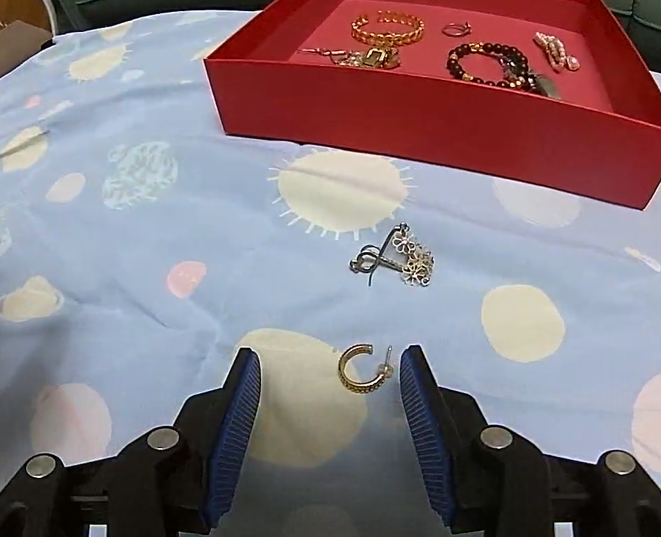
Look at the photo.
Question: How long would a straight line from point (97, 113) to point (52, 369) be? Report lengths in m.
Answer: 0.201 m.

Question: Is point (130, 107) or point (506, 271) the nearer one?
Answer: Point (506, 271).

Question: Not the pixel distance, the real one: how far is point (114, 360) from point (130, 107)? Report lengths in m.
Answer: 0.196 m.

